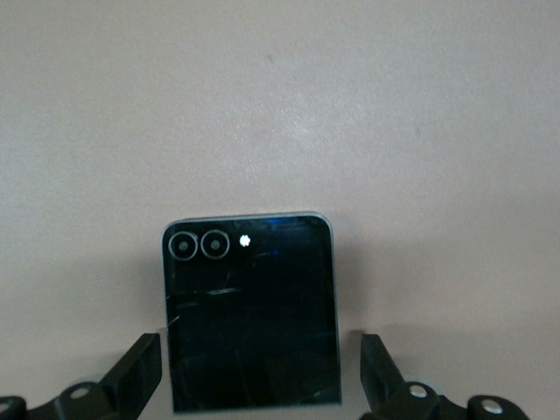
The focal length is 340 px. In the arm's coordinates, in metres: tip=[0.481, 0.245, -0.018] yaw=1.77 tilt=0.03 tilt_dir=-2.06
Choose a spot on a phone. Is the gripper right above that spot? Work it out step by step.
Phone: at (251, 301)
Going straight down, the gripper lands at: (261, 342)
Gap right in the picture ≈ -0.001 m
Gap up in the picture ≈ 0.029 m
Picture right, in the arm's axes = (cos(yaw), sin(yaw)) = (cos(1.77), sin(1.77)) = (-0.198, 0.980)
Picture up, in the arm's axes = (-sin(yaw), cos(yaw)) = (-0.980, -0.198)
Move = gap right × picture right + gap up × picture up = -0.001 × (-0.198, 0.980) + 0.029 × (-0.980, -0.198) = (-0.028, -0.007) m
Target = tip + move = (0.481, 0.245) + (-0.028, -0.007) = (0.453, 0.238) m
Distance to move = √((-0.028)² + (-0.007)²) = 0.029 m
Lined up (within 0.02 m)? 0.029 ≥ 0.02, so no
